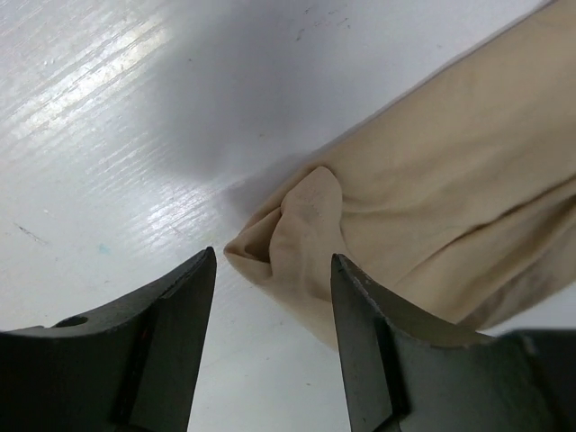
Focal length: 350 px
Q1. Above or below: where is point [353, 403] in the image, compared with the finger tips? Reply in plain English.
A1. Point [353, 403] appears below the finger tips in the image.

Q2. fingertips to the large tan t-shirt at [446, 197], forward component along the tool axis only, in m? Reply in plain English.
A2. The fingertips would come level with the large tan t-shirt at [446, 197] after a forward move of 0.069 metres.

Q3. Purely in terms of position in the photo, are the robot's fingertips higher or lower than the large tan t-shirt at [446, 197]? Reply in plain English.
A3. The robot's fingertips are lower in the photo.

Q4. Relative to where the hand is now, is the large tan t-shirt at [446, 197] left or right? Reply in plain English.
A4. To line up with the large tan t-shirt at [446, 197], the gripper must shift right.

